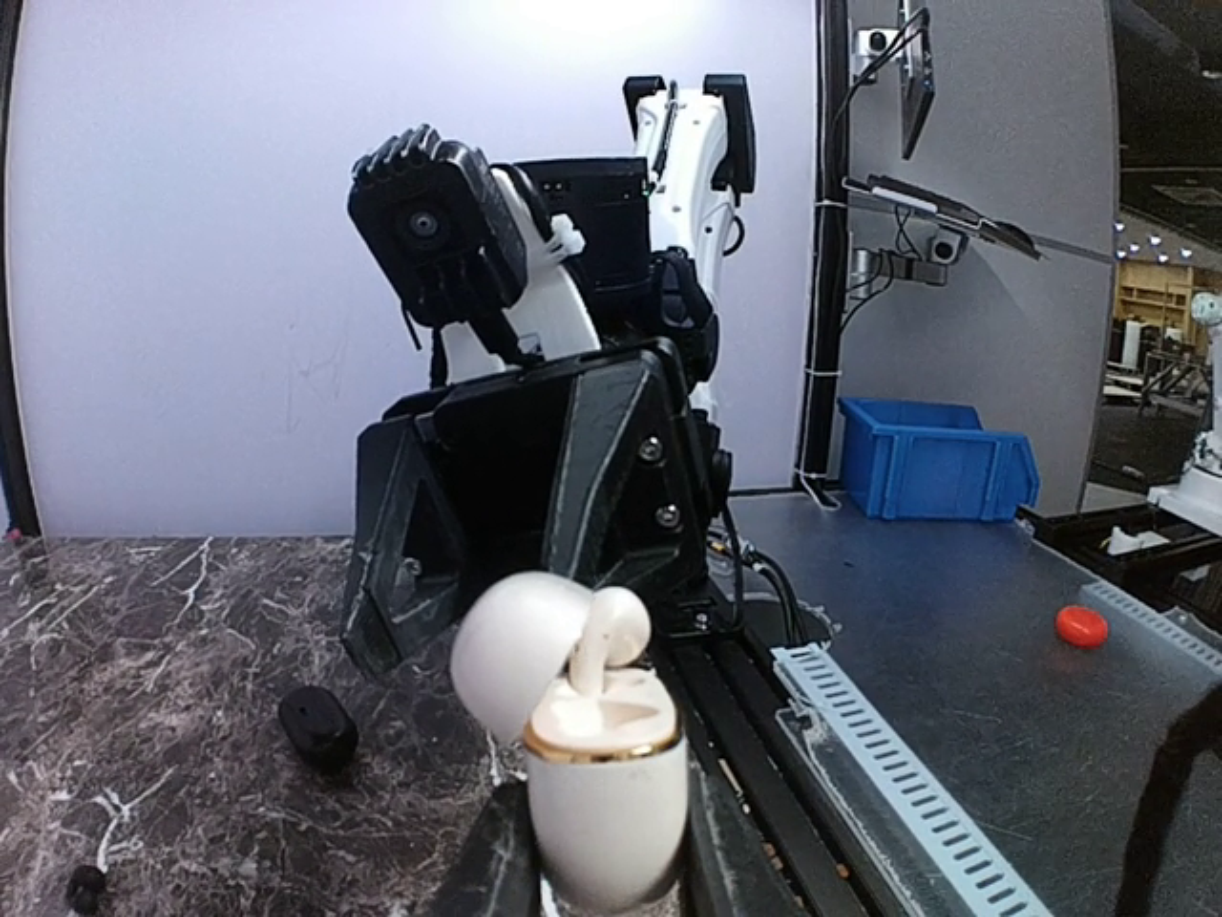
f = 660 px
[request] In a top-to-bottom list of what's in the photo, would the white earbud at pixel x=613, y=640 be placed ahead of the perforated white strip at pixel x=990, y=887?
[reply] yes
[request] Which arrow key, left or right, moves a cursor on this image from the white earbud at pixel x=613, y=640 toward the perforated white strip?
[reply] right
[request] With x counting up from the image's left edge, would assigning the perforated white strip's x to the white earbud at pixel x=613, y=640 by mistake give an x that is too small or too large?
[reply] too large
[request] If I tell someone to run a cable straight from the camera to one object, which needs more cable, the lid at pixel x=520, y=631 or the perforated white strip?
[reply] the perforated white strip
